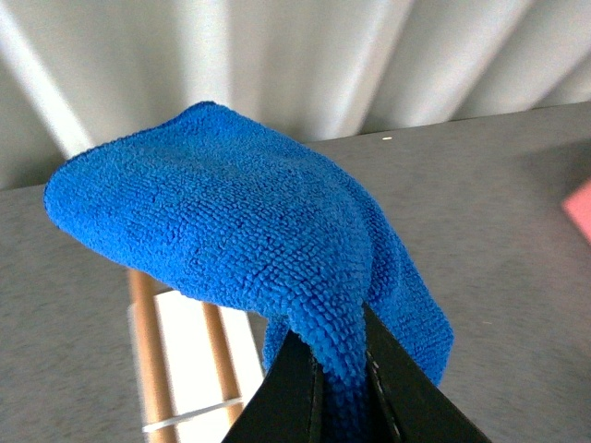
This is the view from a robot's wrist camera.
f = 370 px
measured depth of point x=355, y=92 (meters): 0.487
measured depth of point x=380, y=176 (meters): 0.507
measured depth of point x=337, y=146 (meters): 0.529
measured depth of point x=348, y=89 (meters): 0.481
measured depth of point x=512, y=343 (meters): 0.408
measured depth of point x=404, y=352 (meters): 0.075
